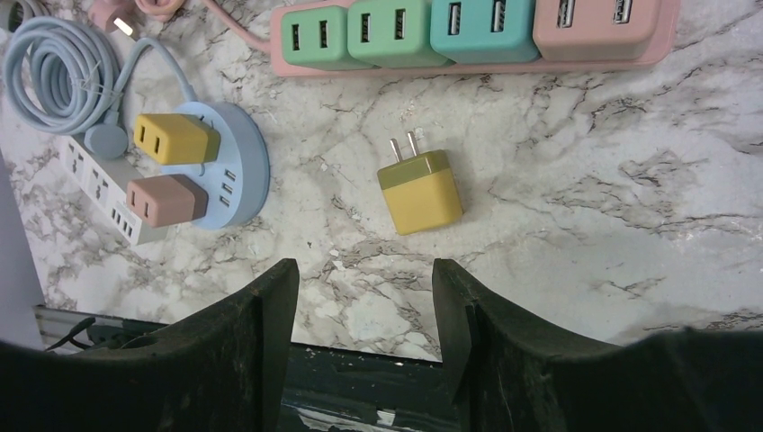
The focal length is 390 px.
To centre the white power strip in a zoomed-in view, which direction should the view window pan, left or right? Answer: Left
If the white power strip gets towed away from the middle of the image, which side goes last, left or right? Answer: Right
